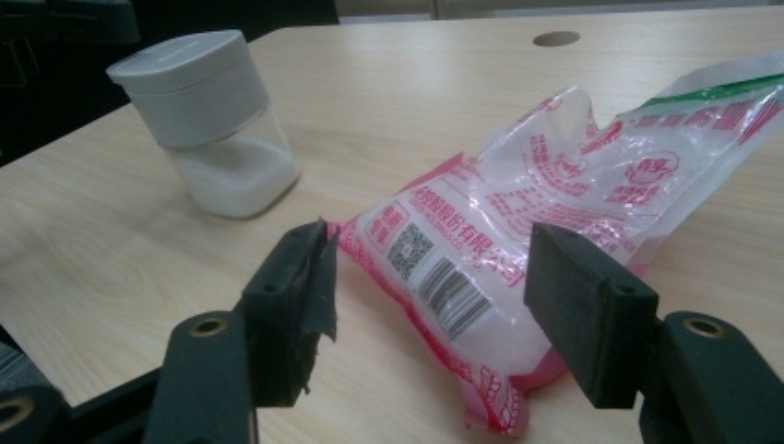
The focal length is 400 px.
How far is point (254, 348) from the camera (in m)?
0.070
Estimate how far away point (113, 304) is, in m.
0.264
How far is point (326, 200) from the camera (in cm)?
30.4
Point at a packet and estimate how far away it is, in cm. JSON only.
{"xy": [612, 182], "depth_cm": 18.2}
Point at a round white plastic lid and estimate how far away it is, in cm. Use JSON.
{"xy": [178, 61], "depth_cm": 25.0}
